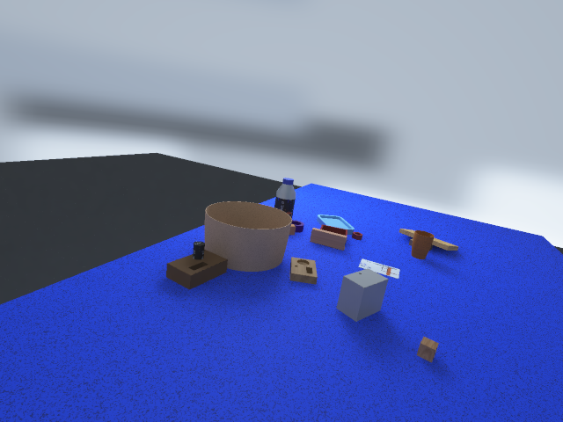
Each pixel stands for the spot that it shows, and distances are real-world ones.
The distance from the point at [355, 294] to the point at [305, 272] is 134 millimeters.
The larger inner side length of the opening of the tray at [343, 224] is 107 millimeters.
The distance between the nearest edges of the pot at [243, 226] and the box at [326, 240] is 108 millimeters.
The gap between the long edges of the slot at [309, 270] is 12 millimeters.
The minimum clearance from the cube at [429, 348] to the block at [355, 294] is 91 millimeters.
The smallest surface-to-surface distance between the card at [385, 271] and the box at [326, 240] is 53 millimeters.
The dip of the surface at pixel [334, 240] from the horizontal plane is 89°.
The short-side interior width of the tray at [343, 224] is 67 millimeters.
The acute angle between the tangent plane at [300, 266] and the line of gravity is 84°.
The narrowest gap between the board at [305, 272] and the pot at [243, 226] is 16 millimeters.
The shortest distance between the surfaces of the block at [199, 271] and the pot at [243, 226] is 8 millimeters.
